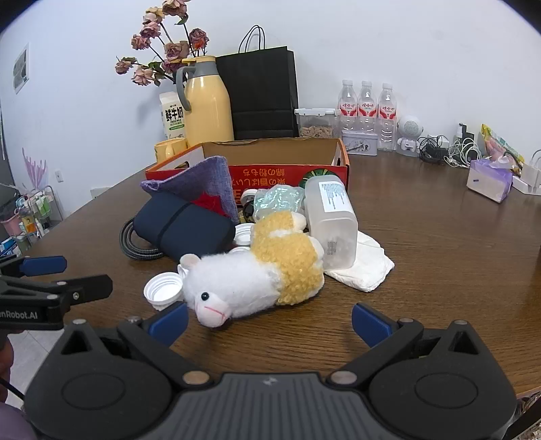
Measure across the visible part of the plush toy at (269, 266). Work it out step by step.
Physical size ~ 11.3 cm
Endpoints: (194, 310), (317, 240)
Size in the image = sqrt((317 - 194)**2 + (310 - 240)**2) = 142 px
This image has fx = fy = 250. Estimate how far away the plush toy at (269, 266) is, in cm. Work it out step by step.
Depth = focal length * physical size / size in the image = 250 * 11.3 / 142 = 19.9 cm
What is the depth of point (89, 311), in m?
0.22
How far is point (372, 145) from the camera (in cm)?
64.8
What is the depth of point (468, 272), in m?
0.23
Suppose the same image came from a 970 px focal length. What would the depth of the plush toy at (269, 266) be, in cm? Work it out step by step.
Depth = focal length * physical size / size in the image = 970 * 11.3 / 142 = 77.2 cm
